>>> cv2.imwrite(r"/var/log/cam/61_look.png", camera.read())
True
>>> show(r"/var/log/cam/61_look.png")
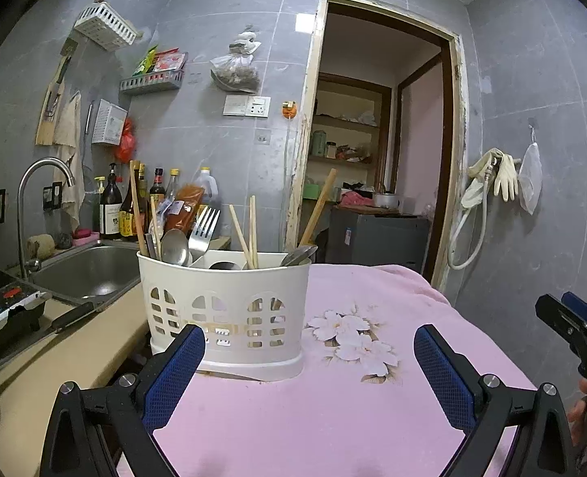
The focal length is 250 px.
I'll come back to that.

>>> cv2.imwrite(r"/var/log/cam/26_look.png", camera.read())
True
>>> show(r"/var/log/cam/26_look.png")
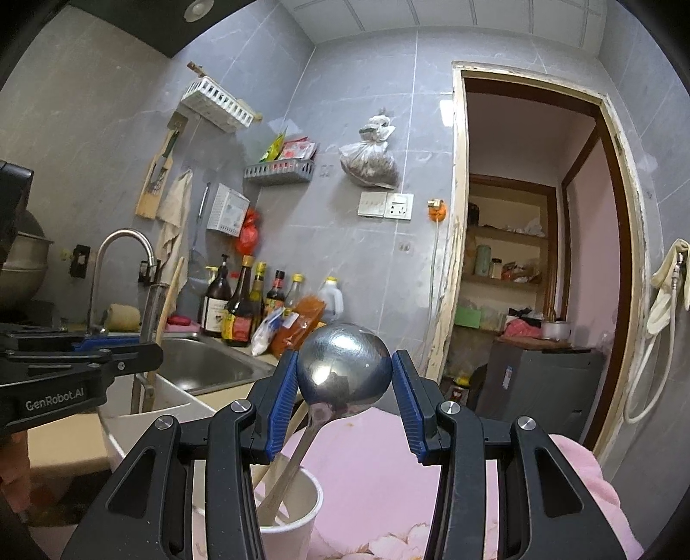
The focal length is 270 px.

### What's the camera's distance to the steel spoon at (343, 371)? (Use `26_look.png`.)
~4.2 in

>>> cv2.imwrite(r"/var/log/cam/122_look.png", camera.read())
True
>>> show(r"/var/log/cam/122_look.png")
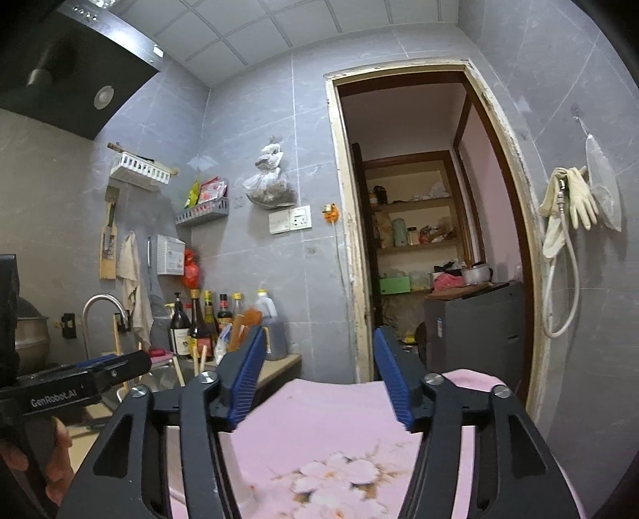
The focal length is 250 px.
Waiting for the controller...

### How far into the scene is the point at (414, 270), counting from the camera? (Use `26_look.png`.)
~29.3 in

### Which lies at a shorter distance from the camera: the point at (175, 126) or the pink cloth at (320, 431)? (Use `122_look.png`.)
the pink cloth at (320, 431)

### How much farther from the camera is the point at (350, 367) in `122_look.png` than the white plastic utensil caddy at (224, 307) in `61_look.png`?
23.6 in

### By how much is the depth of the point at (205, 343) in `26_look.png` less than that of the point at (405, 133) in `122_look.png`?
47.0 in

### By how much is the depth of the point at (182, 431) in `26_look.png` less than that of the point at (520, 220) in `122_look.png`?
25.5 in

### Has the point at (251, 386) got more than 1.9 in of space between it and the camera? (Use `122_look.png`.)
yes

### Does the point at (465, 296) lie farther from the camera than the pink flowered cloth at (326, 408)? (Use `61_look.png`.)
yes

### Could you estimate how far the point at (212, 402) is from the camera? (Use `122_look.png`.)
~3.0 in

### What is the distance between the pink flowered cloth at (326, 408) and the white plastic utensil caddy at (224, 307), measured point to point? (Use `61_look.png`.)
~5.5 in

